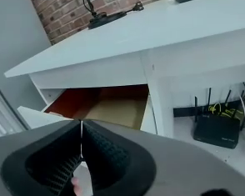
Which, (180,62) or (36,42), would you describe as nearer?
(180,62)

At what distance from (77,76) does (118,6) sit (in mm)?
550

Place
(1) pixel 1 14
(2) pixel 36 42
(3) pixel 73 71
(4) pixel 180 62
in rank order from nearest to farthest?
1. (4) pixel 180 62
2. (3) pixel 73 71
3. (1) pixel 1 14
4. (2) pixel 36 42

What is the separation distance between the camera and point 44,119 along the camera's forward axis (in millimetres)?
237

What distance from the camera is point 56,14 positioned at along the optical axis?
0.637m

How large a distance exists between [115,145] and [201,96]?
2.622 ft

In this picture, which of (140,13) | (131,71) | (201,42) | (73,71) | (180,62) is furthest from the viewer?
(140,13)

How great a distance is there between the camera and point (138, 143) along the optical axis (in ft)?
0.271

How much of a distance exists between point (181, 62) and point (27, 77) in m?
0.746

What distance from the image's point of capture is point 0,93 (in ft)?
1.468

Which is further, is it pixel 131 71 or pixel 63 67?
pixel 63 67

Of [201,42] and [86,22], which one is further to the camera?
[86,22]

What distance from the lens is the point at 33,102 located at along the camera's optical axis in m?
0.632

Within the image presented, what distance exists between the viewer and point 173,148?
0.259ft

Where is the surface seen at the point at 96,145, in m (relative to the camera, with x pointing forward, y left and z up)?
(0.098, 0.018, -0.037)

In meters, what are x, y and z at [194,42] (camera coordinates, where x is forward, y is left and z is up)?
(0.140, -0.089, 0.060)

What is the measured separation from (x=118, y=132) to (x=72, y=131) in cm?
3.6

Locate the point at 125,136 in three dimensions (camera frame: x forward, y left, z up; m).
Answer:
(0.091, -0.002, -0.026)

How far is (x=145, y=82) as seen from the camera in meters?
0.197

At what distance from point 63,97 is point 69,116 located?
0.064m

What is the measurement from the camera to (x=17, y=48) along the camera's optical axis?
1.664 ft

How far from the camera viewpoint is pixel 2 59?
43.7 centimetres

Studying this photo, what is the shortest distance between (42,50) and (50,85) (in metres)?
0.589
